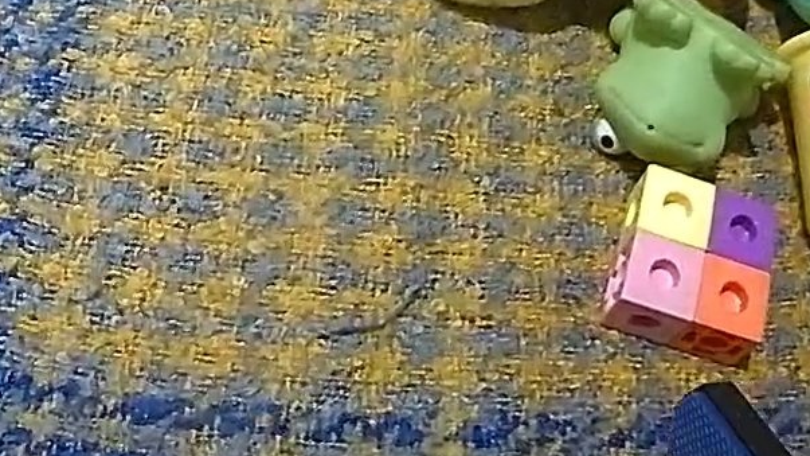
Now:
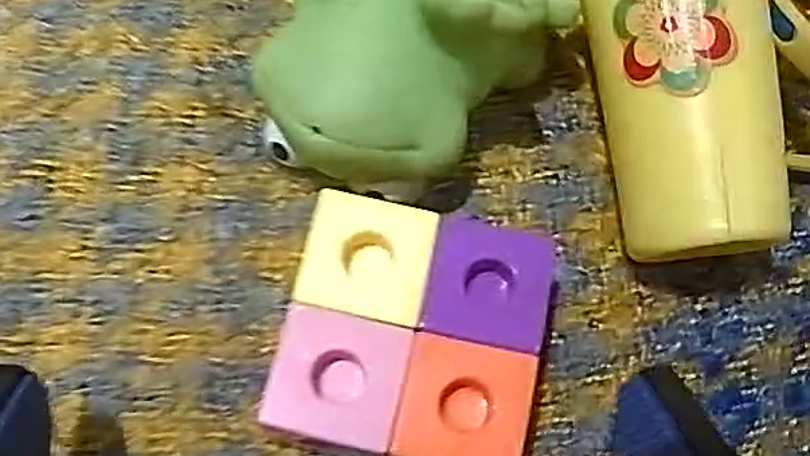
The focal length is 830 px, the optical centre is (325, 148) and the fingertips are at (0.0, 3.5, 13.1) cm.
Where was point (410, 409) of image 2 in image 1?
[704, 297]
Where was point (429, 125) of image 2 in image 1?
[710, 133]
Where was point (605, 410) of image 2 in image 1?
[791, 325]
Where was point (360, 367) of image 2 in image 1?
[674, 270]
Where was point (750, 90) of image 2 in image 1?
out of view
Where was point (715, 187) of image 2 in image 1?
out of view
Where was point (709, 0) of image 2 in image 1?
out of view
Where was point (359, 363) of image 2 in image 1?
[674, 268]
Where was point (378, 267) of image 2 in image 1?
[680, 213]
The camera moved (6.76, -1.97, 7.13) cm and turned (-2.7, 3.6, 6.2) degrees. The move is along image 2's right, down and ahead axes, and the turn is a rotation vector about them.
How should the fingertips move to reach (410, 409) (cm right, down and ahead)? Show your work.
Same point in image 1: (704, 297)
Lens distortion: too large to triangulate
Estimated depth ~ 11.3 cm
Right of the camera ~ 1.2 cm
Down from the camera ~ 3.7 cm
Offset = (right, down, depth) - fingertips = (1.2, 3.7, 11.3) - (0.0, 3.5, 13.1) = (1.2, 0.2, -1.8) cm
Would closing now pinch that exact spot? yes
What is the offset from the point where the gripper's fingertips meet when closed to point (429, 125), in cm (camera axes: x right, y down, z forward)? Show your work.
Same point in image 1: (710, 133)
Lens distortion: too large to triangulate
Estimated depth ~ 12.8 cm
Right of the camera = (x - centre x) * depth / focal length = (429 - 325) * 12.8 / 830 = 1.6 cm
Down from the camera = (y - centre y) * depth / focal length = (125 - 148) * 12.8 / 830 = -0.4 cm
Offset = (right, down, depth) - fingertips = (1.6, -0.4, 12.8) - (0.0, 3.5, 13.1) = (1.6, -3.9, -0.3) cm
Would closing now pinch that exact spot? no
